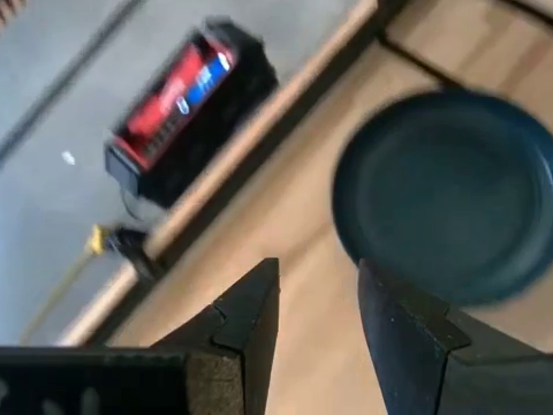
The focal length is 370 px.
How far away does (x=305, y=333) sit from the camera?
0.35 m

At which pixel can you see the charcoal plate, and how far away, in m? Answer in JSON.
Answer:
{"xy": [454, 197], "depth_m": 0.334}

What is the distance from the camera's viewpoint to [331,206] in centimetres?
33.8

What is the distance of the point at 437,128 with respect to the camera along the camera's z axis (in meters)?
0.34

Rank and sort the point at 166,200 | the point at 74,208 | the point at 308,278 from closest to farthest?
1. the point at 308,278
2. the point at 166,200
3. the point at 74,208

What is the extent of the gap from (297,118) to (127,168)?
0.73 m

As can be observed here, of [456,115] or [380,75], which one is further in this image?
[380,75]

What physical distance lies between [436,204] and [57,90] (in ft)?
5.88

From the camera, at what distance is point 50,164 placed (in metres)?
1.58

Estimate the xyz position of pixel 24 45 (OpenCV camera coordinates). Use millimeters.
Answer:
(-1162, -748, 1754)

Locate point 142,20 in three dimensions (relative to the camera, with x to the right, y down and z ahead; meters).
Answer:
(-0.571, -0.798, 1.606)

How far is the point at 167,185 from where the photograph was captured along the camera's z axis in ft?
3.53

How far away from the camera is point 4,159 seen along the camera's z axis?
1.66m

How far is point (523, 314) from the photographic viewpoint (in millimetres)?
309

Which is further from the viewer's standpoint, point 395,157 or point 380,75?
point 380,75

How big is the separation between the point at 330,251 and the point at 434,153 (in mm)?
135

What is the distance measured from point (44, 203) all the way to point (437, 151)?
163.7cm

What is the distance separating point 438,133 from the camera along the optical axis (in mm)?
342
